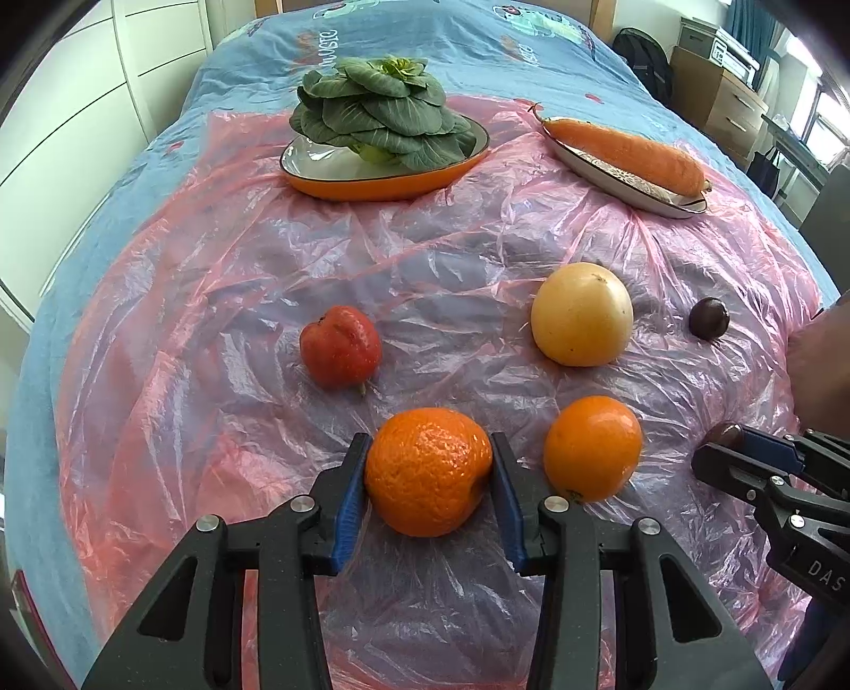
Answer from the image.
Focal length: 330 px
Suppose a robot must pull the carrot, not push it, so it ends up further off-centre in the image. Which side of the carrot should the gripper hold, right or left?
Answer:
Right
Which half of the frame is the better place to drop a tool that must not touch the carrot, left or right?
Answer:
Left
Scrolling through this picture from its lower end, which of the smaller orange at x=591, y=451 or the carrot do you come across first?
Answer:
The smaller orange
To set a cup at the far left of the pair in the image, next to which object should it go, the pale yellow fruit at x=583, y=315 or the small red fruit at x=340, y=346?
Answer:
The small red fruit
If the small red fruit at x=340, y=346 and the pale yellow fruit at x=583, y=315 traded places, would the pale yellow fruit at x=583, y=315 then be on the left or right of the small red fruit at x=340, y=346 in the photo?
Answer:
Left
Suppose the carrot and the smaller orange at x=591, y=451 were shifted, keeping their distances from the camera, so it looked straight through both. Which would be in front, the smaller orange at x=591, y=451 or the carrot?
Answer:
The smaller orange
